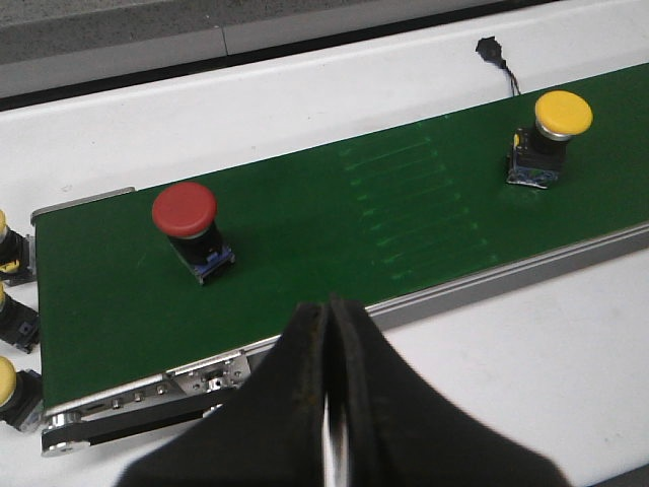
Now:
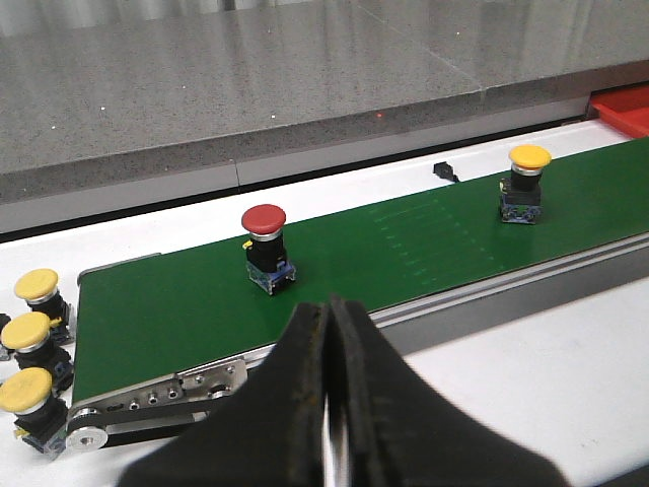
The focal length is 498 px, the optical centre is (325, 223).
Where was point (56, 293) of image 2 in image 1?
[7, 233]
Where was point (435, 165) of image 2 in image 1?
[480, 41]
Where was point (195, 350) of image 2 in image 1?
[185, 340]
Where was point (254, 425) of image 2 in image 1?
on the gripper
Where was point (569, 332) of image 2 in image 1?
[610, 297]
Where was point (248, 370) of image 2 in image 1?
[249, 358]
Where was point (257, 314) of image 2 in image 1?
[258, 290]
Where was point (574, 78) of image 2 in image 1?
out of view
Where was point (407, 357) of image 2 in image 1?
[426, 321]
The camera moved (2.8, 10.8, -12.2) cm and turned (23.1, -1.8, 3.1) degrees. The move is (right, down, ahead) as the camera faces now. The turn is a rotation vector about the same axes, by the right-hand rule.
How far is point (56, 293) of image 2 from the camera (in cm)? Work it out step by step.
Match in image 1: (7, 233)
Lens distortion: small
Corrected for the turn = (7, 233) rotated by (-23.1, 1.8, -3.1) degrees = (4, 464)
Disparity in y = 464 - 293 = 171 px
Pixels from centre = 464 - 223 = 241 px
Depth = (focal length * move down - pixels from centre * move ahead) / disparity = (498 * 10.8 - 241 * (-12.2)) / 171 = (5378.4 - (-2940.2)) / 171 = 8318.6 / 171 = 48.6 cm
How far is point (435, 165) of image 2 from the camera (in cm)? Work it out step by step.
Match in image 1: (480, 41)
Lens distortion: small
Corrected for the turn = (480, 41) rotated by (-23.1, 1.8, -3.1) degrees = (483, 241)
Disparity in y = 241 - 165 = 76 px
Pixels from centre = 241 - 223 = 18 px
Depth = (focal length * move down - pixels from centre * move ahead) / disparity = (498 * 10.8 - 18 * (-12.2)) / 76 = (5378.4 - (-219.6)) / 76 = 5598 / 76 = 73.7 cm
